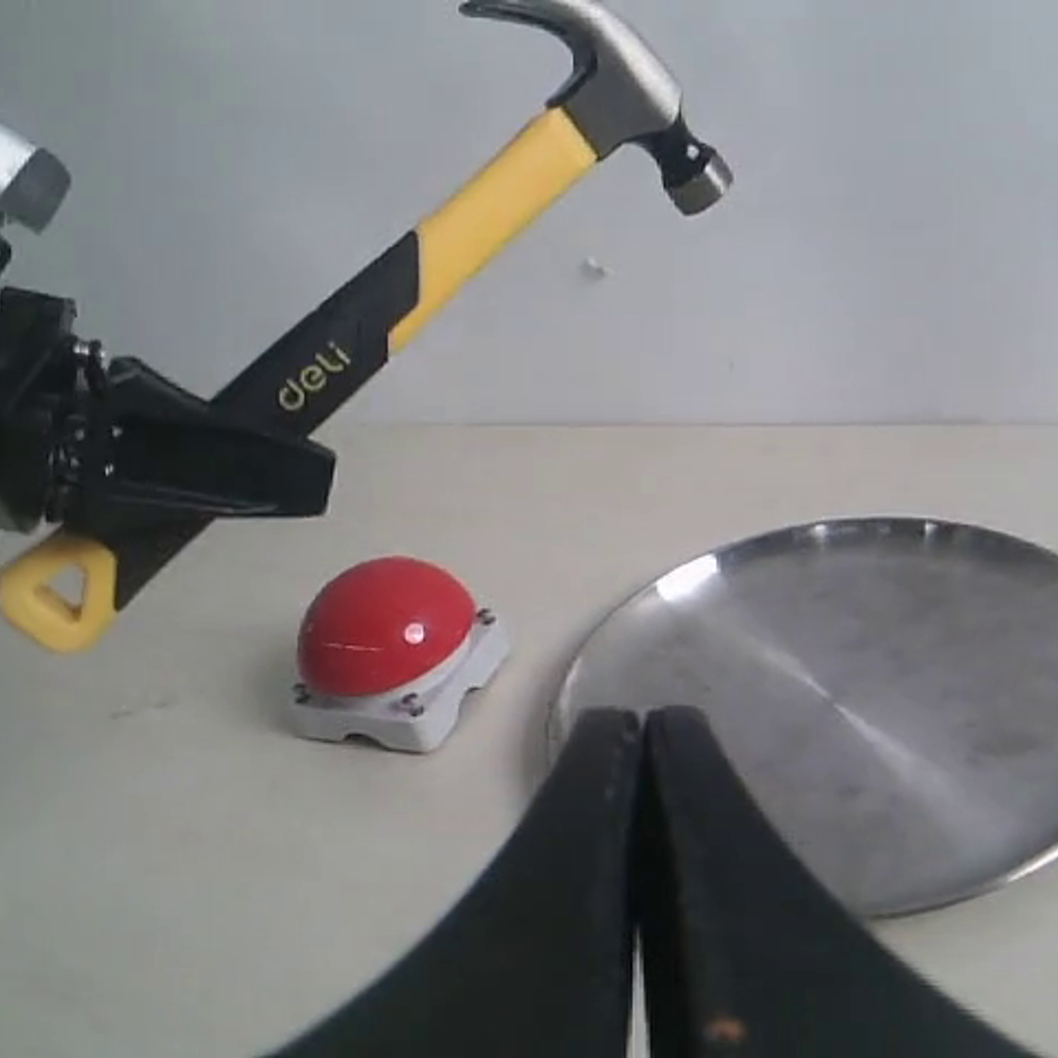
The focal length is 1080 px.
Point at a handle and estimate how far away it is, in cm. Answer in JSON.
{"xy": [318, 364], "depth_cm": 33.8}
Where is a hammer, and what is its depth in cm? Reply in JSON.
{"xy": [622, 98], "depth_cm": 36.8}
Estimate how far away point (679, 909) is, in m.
0.08
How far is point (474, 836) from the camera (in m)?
0.48
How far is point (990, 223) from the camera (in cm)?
63.2
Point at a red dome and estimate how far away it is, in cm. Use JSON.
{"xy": [391, 618], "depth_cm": 53.7}
